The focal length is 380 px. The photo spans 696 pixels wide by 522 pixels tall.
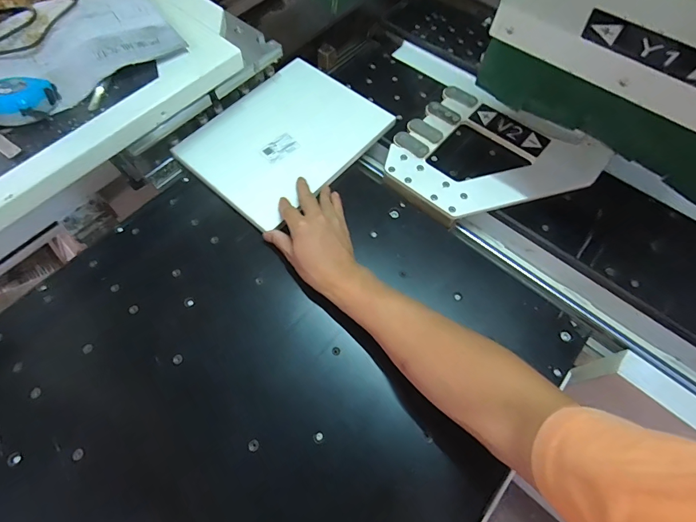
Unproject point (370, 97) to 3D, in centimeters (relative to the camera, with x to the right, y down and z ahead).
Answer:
(3.8, -29.2, 66.2)

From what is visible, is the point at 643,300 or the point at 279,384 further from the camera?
the point at 643,300

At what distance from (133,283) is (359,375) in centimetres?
33.4

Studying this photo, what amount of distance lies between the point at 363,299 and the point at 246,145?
323 mm

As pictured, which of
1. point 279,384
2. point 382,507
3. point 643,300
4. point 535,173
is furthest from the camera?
point 535,173

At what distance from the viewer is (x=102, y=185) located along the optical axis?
786mm

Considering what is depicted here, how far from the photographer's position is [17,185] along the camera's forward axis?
410mm

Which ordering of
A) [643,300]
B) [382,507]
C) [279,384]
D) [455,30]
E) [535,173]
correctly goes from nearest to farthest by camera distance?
[382,507] → [279,384] → [643,300] → [535,173] → [455,30]

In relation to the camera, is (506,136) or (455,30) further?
(455,30)

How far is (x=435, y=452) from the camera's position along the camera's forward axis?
0.447 metres

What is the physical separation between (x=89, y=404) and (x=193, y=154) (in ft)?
1.221

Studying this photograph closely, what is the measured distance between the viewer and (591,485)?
0.274m

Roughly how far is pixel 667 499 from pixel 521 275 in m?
0.381

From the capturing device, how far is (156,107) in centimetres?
48.4

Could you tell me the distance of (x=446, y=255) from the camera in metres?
0.548

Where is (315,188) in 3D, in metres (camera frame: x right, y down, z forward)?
(-0.050, -0.109, 0.558)

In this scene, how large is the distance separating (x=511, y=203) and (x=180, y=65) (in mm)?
519

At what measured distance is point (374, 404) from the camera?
1.538ft

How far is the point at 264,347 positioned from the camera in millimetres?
486

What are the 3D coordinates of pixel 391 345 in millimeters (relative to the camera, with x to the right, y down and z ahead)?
(48, 95, 444)

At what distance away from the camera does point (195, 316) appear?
0.503 meters

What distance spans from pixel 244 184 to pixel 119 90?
210mm

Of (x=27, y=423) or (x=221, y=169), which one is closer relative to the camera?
(x=27, y=423)
